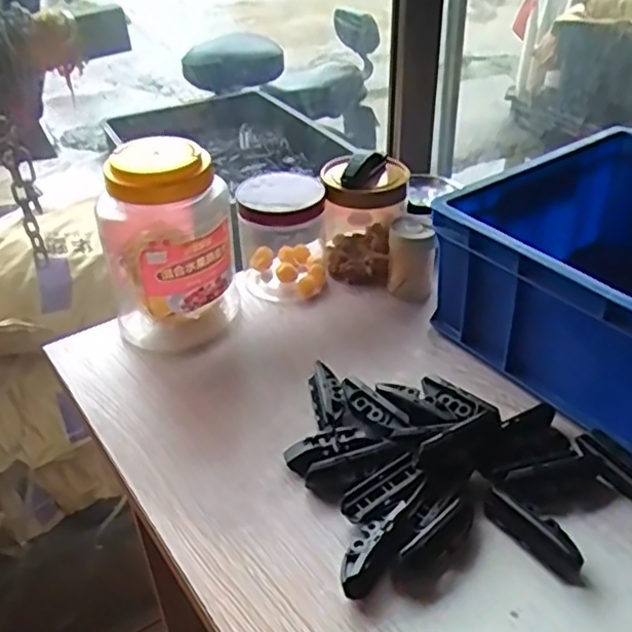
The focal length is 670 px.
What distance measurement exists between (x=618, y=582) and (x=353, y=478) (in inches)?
6.86

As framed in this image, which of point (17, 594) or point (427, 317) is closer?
point (427, 317)

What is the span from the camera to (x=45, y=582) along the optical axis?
1176 mm

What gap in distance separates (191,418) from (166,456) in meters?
0.043

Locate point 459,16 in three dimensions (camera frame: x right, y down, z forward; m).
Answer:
(0.194, -0.406, 0.911)

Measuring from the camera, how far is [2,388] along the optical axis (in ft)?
3.790

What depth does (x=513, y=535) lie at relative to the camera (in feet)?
1.436

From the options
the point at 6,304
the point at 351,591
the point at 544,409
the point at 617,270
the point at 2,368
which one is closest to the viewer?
the point at 351,591

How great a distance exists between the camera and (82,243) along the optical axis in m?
1.117

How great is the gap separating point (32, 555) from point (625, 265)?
107.6 centimetres

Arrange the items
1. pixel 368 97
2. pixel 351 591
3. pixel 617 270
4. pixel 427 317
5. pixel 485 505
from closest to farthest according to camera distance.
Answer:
pixel 351 591, pixel 485 505, pixel 427 317, pixel 617 270, pixel 368 97

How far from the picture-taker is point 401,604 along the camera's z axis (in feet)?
1.326

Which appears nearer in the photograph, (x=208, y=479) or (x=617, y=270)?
(x=208, y=479)

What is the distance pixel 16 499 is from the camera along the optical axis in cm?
118.9

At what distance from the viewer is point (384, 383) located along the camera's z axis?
1.764 feet

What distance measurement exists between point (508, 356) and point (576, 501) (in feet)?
0.439

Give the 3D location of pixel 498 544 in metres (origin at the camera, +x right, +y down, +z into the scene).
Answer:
(0.118, 0.148, 0.435)

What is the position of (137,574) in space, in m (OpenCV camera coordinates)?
(-0.314, 0.455, 1.181)

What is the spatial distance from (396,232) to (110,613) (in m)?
0.903

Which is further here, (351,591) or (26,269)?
(26,269)

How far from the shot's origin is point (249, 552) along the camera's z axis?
439 mm

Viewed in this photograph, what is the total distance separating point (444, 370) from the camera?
1.901 feet

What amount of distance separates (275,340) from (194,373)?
0.081 m
